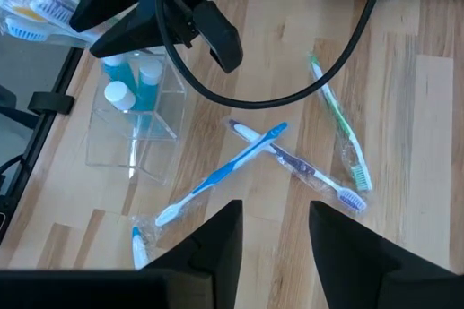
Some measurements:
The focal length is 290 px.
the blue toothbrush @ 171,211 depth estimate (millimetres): 321
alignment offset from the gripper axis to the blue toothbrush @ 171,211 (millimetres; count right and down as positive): -95, 108
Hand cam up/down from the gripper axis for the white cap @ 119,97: up
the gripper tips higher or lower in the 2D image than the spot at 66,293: higher
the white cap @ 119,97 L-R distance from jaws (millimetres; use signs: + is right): -134
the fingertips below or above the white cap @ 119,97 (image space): below
